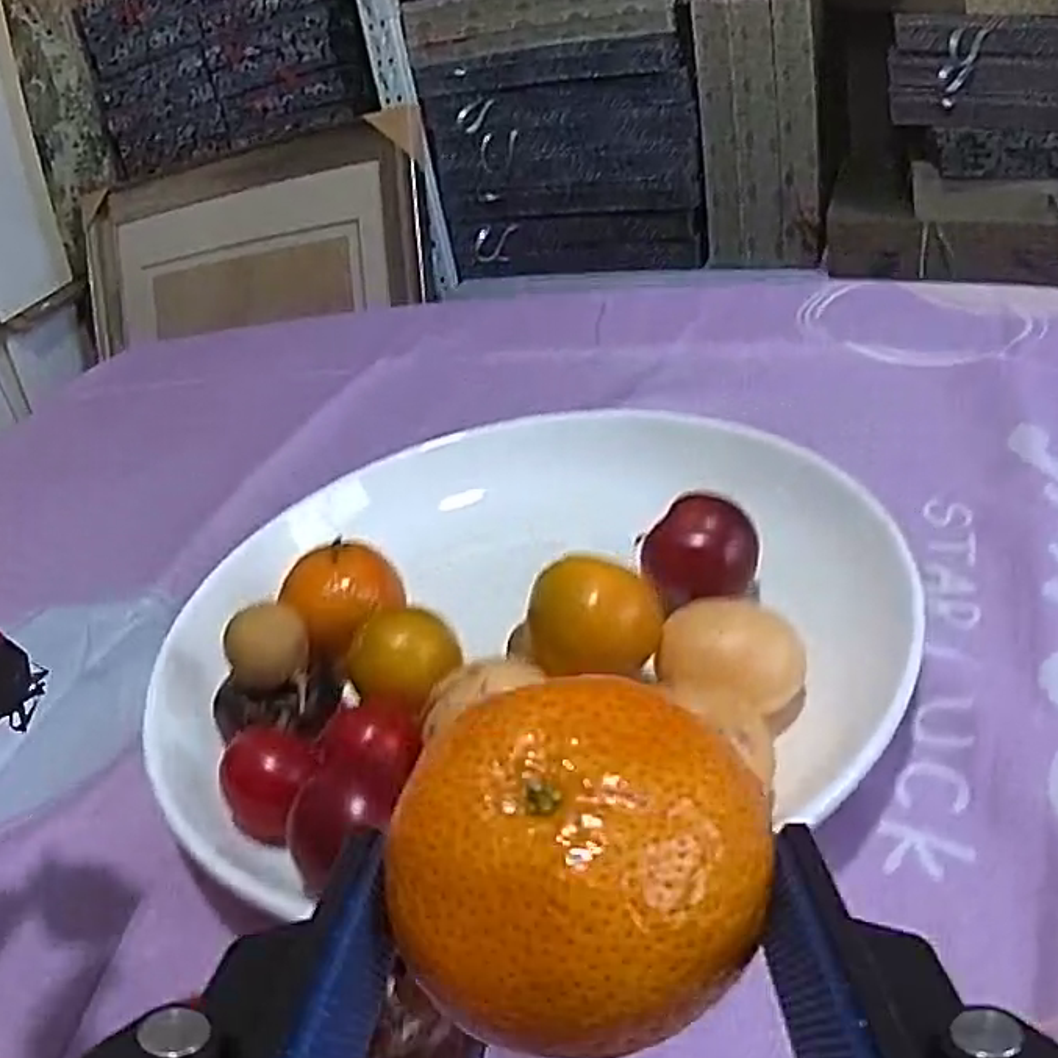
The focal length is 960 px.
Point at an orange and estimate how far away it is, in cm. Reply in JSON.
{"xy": [577, 857], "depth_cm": 10.0}
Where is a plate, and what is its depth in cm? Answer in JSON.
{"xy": [474, 511], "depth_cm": 39.6}
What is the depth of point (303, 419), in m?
0.55
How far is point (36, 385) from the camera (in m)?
1.43
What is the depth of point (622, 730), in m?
0.11
